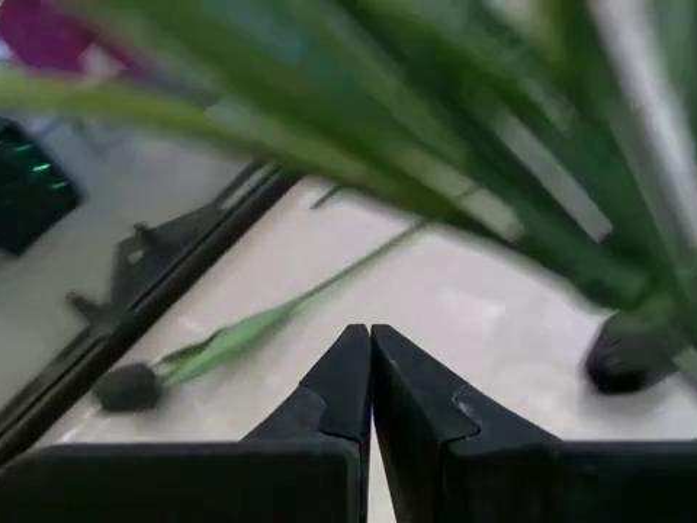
Between the point at (581, 369) and the point at (143, 269), the one lying at greater depth is the point at (143, 269).
The distance separating the point at (143, 269) and the point at (546, 391) is roughly 30 inches.
From where the picture was taken, the point at (253, 294) is about 15 inches away.
